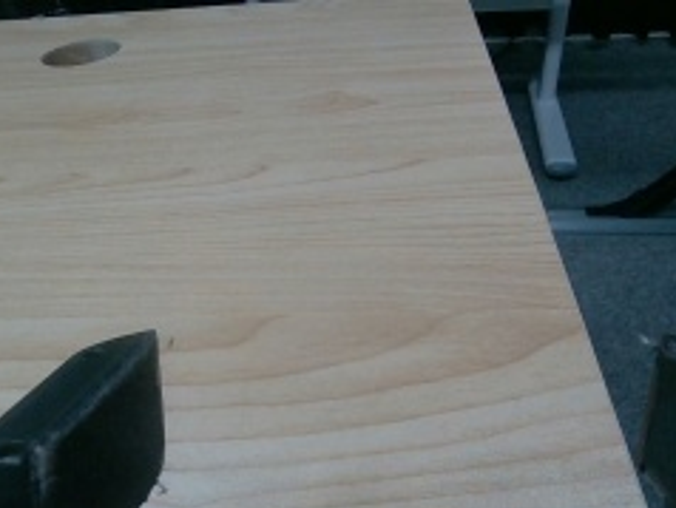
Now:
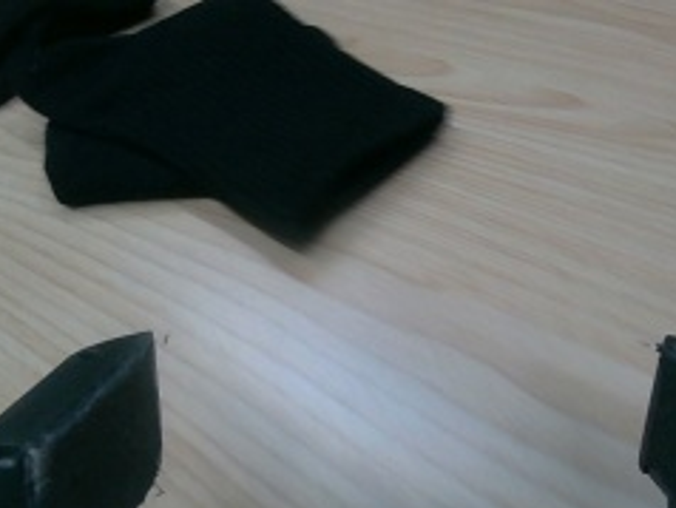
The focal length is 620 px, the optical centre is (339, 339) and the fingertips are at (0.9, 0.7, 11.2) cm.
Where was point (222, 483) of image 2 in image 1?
out of view
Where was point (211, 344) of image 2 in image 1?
out of view
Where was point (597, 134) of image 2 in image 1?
[14, 194]
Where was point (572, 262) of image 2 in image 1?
out of view
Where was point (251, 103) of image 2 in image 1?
out of view
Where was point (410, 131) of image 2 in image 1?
out of view
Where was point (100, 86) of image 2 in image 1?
out of view
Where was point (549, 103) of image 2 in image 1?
out of view
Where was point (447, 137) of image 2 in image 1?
out of view
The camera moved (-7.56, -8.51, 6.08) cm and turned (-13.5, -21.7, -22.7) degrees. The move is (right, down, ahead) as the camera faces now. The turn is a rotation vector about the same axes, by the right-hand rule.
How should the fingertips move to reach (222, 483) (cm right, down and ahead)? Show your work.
Same point in image 1: out of view, so can't triangulate
Depth ≈ 14.0 cm
Right of the camera = (x − centre x) × depth ÷ focal length = (222 − 339) × 14.0 ÷ 620 = -2.6 cm
Down from the camera = (y − centre y) × depth ÷ focal length = (483 − 339) × 14.0 ÷ 620 = 3.3 cm
Offset = (right, down, depth) − fingertips = (-2.6, 3.3, 14.0) − (0.9, 0.7, 11.2) = (-3.5, 2.6, 2.8) cm
Between the fingers? no
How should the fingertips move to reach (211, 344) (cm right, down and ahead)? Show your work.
Same point in image 1: out of view, so can't triangulate
Depth ≈ 16.3 cm
Right of the camera = (x − centre x) × depth ÷ focal length = (211 − 339) × 16.3 ÷ 620 = -3.4 cm
Down from the camera = (y − centre y) × depth ÷ focal length = (344 − 339) × 16.3 ÷ 620 = 0.1 cm
Offset = (right, down, depth) − fingertips = (-3.4, 0.1, 16.3) − (0.9, 0.7, 11.2) = (-4.3, -0.6, 5.1) cm
Between the fingers? no
